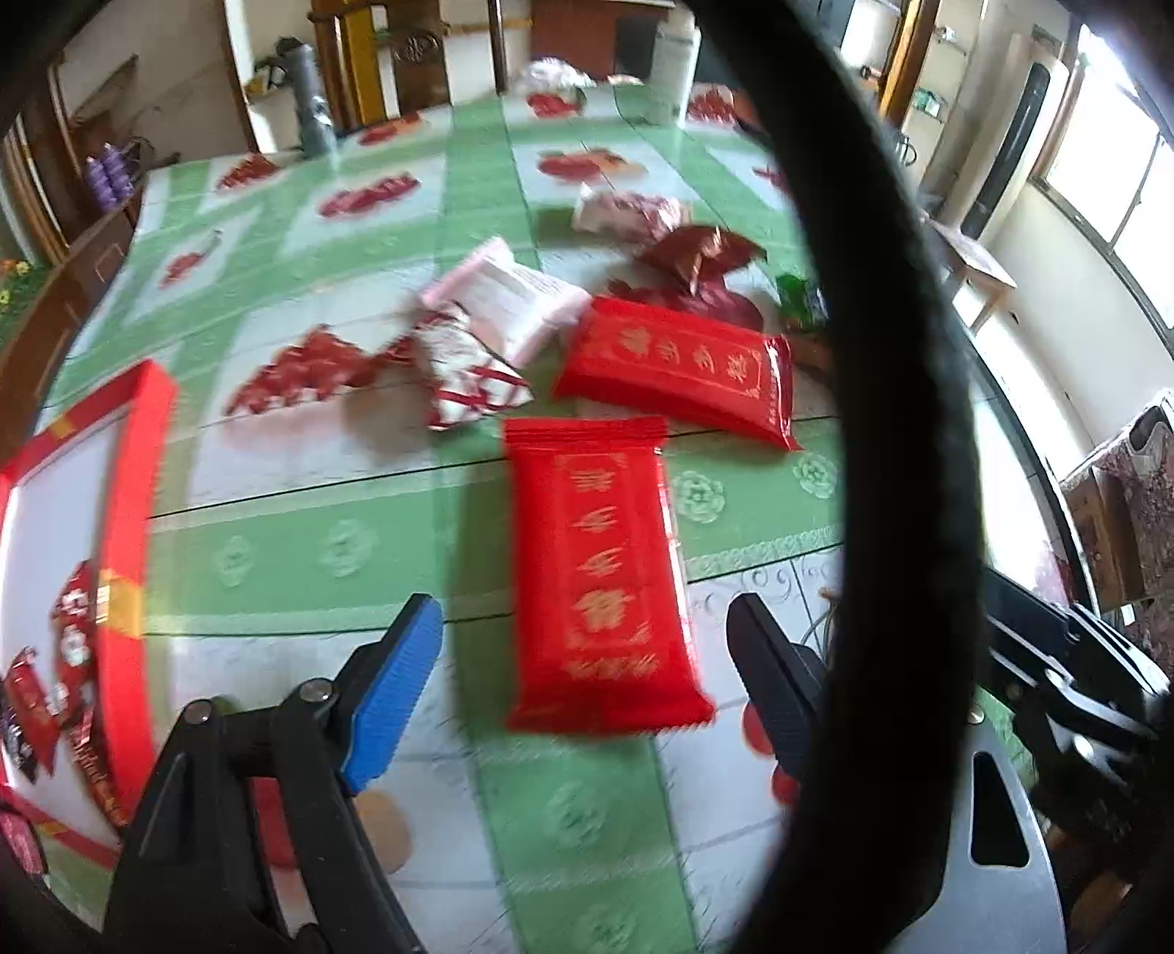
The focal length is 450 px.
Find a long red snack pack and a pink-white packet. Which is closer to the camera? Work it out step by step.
Long red snack pack: pixel (598, 578), depth ~ 13.9 cm
Pink-white packet: pixel (505, 297), depth ~ 19.6 cm
Compare the depths: 13.9 < 19.6
Answer: long red snack pack
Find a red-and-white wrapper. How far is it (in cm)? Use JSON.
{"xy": [470, 374], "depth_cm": 16.8}
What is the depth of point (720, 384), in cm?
17.8
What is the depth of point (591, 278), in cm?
23.0
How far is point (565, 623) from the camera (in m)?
0.13
